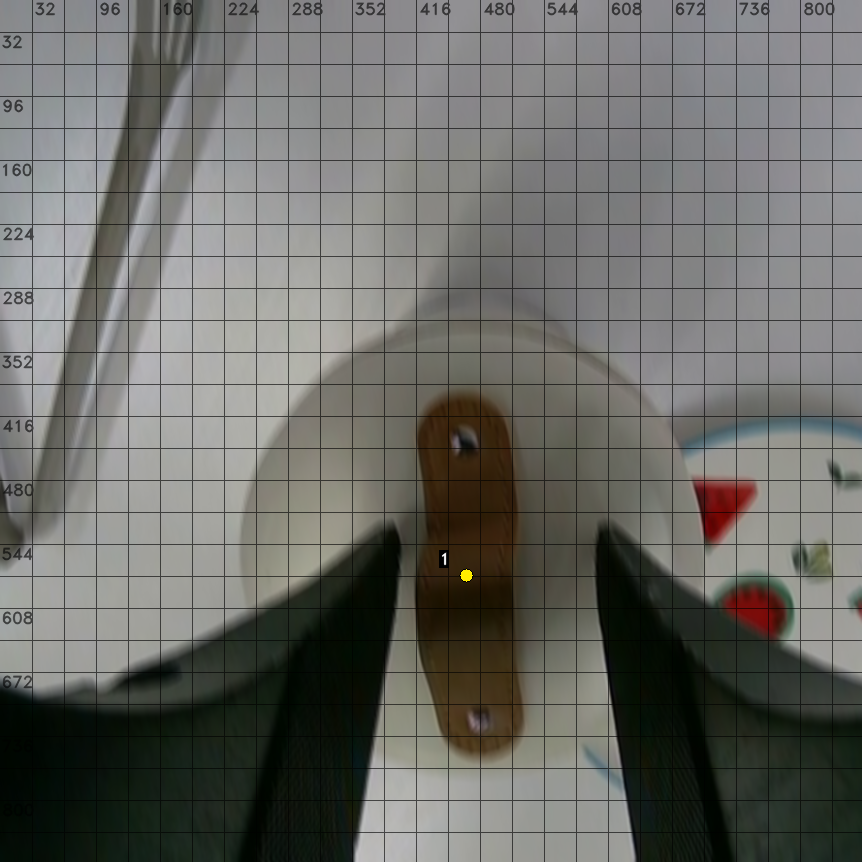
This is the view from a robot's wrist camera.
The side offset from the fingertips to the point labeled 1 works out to 5mm left.
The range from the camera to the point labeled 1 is 142mm.
